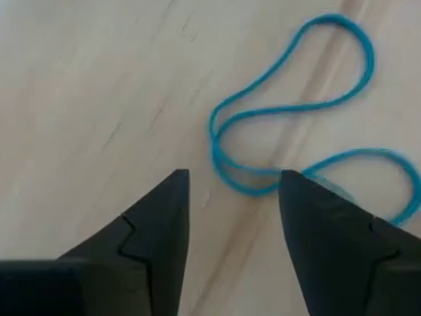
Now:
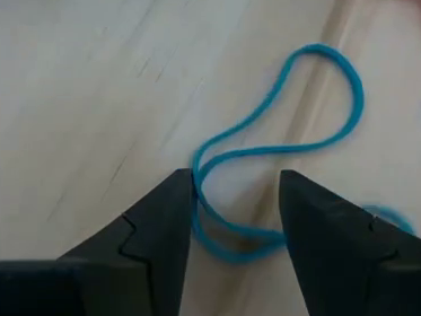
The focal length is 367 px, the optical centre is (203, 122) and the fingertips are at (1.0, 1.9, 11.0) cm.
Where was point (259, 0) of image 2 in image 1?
out of view
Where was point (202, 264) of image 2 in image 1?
[218, 200]
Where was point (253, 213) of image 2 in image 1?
[267, 159]
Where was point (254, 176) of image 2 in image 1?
[269, 130]
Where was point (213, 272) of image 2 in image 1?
[230, 205]
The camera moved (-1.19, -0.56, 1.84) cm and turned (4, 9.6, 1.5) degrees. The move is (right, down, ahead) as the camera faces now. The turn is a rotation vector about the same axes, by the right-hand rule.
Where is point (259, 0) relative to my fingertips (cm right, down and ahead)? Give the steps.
Match in image 1: out of view, so can't triangulate
Depth by eye ≈ 11.1 cm
Right of the camera = (x - centre x) × depth / focal length = (259 - 203) × 11.1 / 367 = 1.7 cm
Down from the camera = (y - centre y) × depth / focal length = (0 - 122) × 11.1 / 367 = -3.7 cm
From the fingertips = (right, down, depth) - fingertips = (1.7, -3.7, 11.1) - (1.0, 1.9, 11.0) = (0.7, -5.6, 0.1) cm
Would the fingertips close on that exact spot? no
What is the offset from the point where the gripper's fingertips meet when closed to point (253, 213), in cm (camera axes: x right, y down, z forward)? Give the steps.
Match in image 1: (267, 159)
Lens distortion: small
With the camera's turn undone = (267, 159) rotated by (-4, -9.6, -1.5) degrees = (206, 184)
Disparity in x = 206 - 253 = -47 px
Pixels from centre = 206 - 203 = 3 px
Depth = (focal length × move right - pixels from centre × move ahead) / disparity = (367 × (-1.19) - 3 × 1.84) / (-47) = (-436.73 - 5.52) / (-47) = -442.25 / (-47) = 9.4 cm
Right of the camera = (x - centre x) × depth / focal length = (253 - 203) × 9.4 / 367 = 1.3 cm
Down from the camera = (y - centre y) × depth / focal length = (213 - 122) × 9.4 / 367 = 2.3 cm
From the fingertips = (right, down, depth) - fingertips = (1.3, 2.3, 9.4) - (1.0, 1.9, 11.0) = (0.3, 0.4, -1.6) cm
Would the fingertips close on that exact spot? yes
